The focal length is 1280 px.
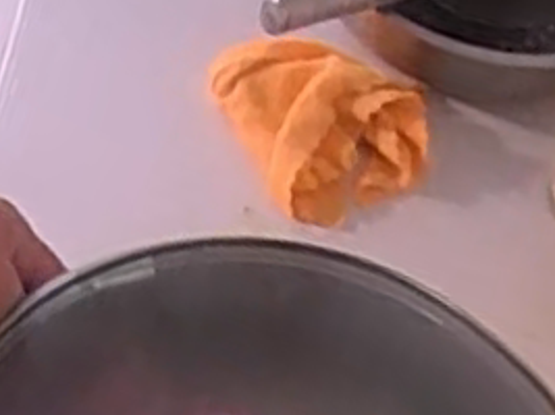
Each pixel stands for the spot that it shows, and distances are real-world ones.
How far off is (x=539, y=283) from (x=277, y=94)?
8.54 inches

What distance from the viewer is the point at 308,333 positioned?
25.24 inches

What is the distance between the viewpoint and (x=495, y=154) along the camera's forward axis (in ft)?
3.043

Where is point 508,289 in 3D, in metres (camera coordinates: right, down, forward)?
(0.152, 0.055, 0.875)

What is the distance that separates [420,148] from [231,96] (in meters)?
0.136

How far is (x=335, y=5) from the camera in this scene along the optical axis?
824 millimetres

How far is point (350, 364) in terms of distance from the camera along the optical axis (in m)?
0.628

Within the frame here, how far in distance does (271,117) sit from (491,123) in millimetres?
174

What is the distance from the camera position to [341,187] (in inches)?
34.06

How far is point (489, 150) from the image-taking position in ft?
3.048

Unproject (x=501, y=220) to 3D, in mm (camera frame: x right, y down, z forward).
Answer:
(152, 9, 897)

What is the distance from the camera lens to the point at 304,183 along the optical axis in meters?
0.864

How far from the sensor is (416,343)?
24.00 inches

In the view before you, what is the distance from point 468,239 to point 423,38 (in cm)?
14.2

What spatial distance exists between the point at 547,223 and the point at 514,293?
0.056 metres

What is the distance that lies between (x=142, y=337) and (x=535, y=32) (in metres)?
0.519

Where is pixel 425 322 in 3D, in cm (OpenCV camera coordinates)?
(6.8, 5.4, 60.9)

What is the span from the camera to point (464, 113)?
37.75 inches
